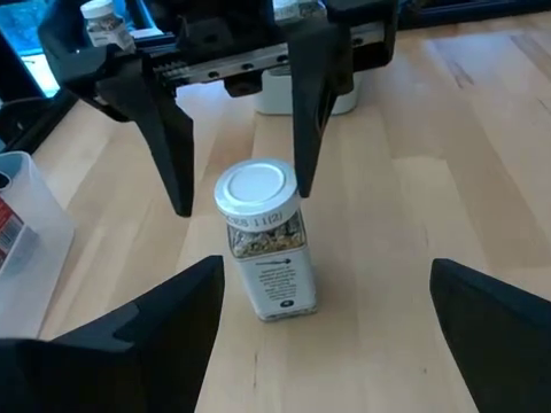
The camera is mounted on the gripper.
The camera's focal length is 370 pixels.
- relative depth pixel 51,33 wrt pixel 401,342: 204.9 cm.
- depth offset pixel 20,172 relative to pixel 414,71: -13.6 cm.
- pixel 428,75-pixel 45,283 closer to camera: Pixel 45,283.
